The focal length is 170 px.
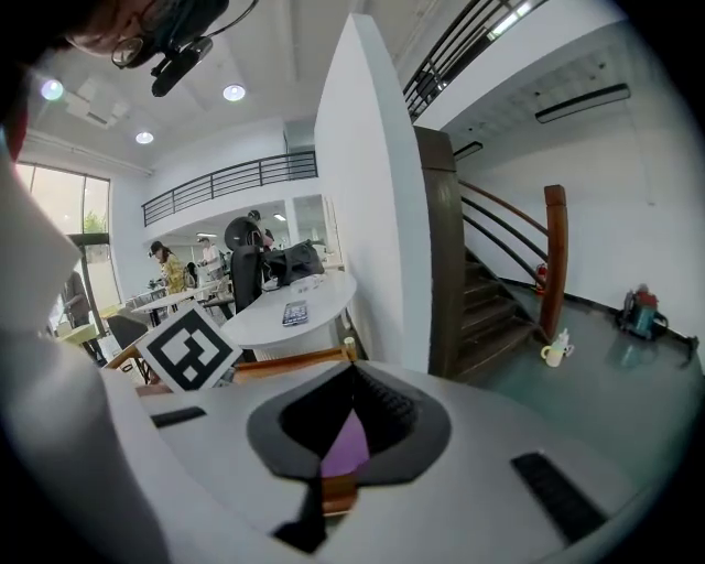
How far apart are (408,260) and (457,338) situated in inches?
14.44

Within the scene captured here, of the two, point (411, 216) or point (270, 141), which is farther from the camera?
point (270, 141)

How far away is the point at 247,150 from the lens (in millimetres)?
2985

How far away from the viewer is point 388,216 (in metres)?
0.449

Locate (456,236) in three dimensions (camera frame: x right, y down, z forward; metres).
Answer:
(0.303, -0.127, 0.447)

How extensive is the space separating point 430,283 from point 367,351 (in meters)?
0.889

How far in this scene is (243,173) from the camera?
311.7cm

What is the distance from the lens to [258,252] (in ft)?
2.322

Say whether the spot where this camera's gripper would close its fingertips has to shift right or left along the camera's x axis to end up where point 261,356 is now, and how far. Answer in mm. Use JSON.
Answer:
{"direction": "left", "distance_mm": 266}

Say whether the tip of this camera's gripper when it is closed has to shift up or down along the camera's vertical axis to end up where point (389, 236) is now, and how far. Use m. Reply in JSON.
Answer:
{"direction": "up", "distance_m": 0.176}

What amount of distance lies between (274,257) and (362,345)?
36.60 inches

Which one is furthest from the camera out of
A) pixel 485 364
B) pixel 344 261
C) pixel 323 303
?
pixel 344 261

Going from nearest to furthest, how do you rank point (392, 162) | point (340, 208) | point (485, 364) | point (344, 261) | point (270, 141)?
point (392, 162), point (485, 364), point (340, 208), point (344, 261), point (270, 141)

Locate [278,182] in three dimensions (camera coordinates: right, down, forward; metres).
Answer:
(-1.771, -2.210, 3.302)

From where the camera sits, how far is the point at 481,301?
127.8cm

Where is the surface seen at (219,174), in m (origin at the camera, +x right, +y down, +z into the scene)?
(-3.274, -2.514, 2.956)

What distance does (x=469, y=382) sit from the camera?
804 mm

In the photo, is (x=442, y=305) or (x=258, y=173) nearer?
(x=442, y=305)

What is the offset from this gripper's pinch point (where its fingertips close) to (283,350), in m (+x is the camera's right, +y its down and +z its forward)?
(-0.190, 0.146, 0.309)

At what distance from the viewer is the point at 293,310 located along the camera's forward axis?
492mm

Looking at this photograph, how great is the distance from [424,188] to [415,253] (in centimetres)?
18.2

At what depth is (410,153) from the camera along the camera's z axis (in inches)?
14.88

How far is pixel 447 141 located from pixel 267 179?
4171 mm

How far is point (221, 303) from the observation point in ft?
2.954

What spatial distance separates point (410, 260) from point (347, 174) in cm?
69.1

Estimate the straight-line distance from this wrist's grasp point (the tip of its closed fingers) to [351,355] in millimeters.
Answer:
304

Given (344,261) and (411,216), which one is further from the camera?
(344,261)
